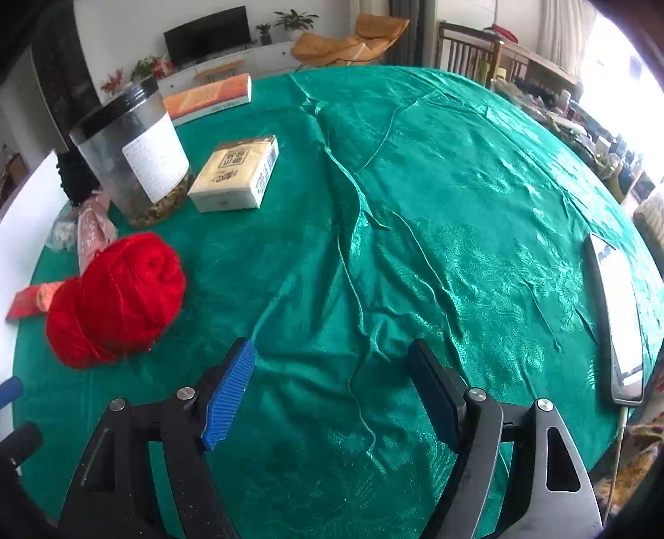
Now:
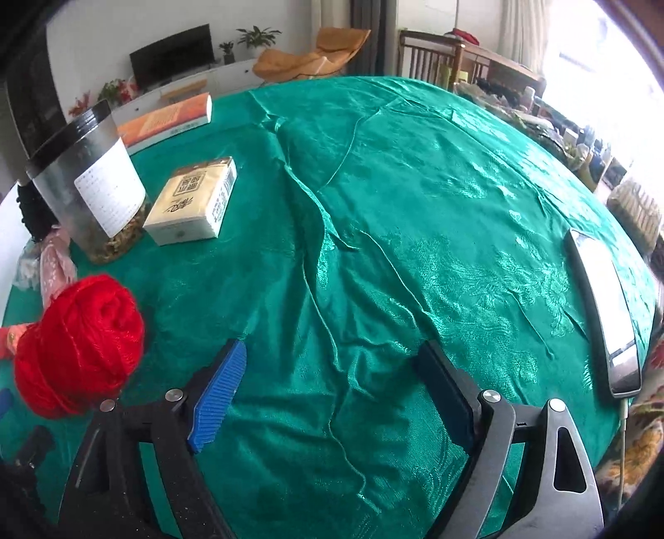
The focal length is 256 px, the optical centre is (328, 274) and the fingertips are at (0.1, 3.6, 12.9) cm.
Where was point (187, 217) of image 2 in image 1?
[232, 187]
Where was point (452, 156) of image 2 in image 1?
[483, 152]
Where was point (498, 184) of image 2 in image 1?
[525, 182]
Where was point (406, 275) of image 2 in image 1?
[431, 256]
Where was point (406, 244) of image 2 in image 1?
[433, 228]
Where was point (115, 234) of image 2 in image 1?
[159, 200]
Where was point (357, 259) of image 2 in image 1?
[388, 238]
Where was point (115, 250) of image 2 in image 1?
[157, 215]
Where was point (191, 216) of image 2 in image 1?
[236, 187]
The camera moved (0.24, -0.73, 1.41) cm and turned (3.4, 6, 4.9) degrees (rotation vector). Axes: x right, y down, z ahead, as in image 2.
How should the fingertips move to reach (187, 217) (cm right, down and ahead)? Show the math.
Same point in image 1: (232, 187)
Lens distortion: too large to triangulate
Depth by eye ~ 14.3 cm
Right of the camera ~ -9.0 cm
Down from the camera ~ -3.7 cm
Offset = (right, down, depth) - fingertips = (-9.0, -3.7, 14.3) - (0.1, 3.6, 12.9) = (-9.1, -7.3, 1.4) cm
Would the fingertips close on that exact spot? no
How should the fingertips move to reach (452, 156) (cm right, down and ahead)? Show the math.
Same point in image 1: (483, 152)
Lens distortion: too large to triangulate
Depth by eye ~ 23.0 cm
Right of the camera ~ 13.2 cm
Down from the camera ~ -12.6 cm
Offset = (right, down, depth) - fingertips = (13.2, -12.6, 23.0) - (0.1, 3.6, 12.9) = (13.1, -16.2, 10.1) cm
Would the fingertips close on that exact spot? no
